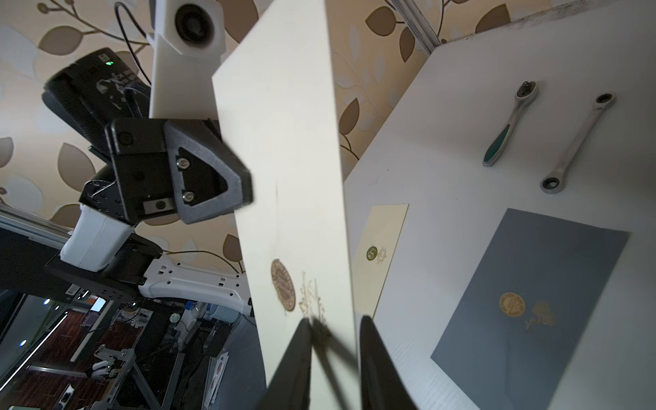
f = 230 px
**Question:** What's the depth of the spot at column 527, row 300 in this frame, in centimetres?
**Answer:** Relative to the camera, the spot at column 527, row 300 sits at a depth of 25.9 cm.

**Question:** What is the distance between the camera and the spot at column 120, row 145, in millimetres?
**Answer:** The range from the camera to the spot at column 120, row 145 is 156 mm.

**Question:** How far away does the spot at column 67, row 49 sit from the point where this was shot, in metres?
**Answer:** The depth of the spot at column 67, row 49 is 0.484 m.

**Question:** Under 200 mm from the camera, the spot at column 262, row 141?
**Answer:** yes

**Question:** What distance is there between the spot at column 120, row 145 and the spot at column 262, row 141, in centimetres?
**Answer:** The vector from the spot at column 120, row 145 to the spot at column 262, row 141 has a length of 12.2 cm.

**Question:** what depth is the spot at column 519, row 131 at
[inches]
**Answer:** The spot at column 519, row 131 appears at a camera distance of 14.1 in.

